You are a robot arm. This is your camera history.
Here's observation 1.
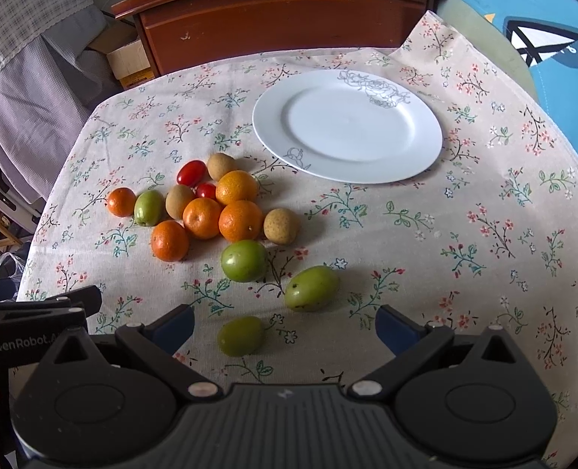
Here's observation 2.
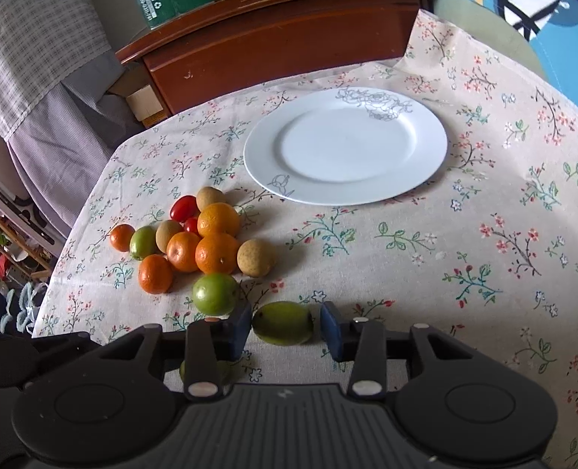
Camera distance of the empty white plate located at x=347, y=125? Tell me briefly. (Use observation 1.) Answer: Close to 27.8 cm.
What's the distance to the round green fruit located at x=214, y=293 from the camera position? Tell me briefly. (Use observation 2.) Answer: Approximately 17.1 cm.
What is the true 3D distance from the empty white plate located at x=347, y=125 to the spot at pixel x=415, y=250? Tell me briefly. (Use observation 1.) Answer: Straight line: 15.4 cm.
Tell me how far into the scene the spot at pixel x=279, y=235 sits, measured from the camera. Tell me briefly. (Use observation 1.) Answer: About 19.7 cm.
